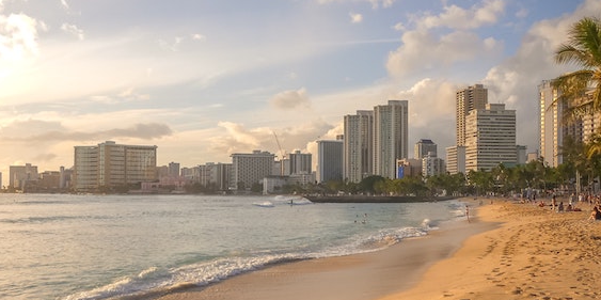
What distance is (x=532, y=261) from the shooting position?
14241 mm

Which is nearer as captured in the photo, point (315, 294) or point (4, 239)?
point (315, 294)

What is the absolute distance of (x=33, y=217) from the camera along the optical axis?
57.9 m

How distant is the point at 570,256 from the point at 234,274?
916 cm

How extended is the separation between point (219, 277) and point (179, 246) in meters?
11.7

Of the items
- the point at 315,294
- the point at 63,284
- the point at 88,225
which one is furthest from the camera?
the point at 88,225

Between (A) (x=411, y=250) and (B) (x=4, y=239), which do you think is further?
(B) (x=4, y=239)

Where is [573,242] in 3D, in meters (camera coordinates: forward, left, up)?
(17.72, -8.76, -2.99)

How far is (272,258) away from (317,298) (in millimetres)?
7552

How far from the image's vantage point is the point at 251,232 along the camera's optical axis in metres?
36.0

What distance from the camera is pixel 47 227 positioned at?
41.4 metres

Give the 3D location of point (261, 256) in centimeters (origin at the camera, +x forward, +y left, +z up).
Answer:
(2075, 155, -416)

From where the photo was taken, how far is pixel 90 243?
89.5 feet

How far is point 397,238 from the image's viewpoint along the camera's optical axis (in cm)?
2859

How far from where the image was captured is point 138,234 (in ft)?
112

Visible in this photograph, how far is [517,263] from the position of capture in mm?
14265

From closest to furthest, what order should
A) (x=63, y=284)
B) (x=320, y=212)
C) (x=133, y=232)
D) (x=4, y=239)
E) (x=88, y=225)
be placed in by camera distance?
(x=63, y=284) < (x=4, y=239) < (x=133, y=232) < (x=88, y=225) < (x=320, y=212)

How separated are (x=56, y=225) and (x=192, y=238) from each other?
19654 millimetres

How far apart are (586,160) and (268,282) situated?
80911 mm

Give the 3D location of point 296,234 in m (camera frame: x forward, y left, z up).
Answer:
(34.70, 0.31, -5.48)

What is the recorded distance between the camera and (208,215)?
64.8 meters

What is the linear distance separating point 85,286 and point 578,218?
28.8m

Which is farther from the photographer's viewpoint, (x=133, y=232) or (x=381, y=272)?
(x=133, y=232)
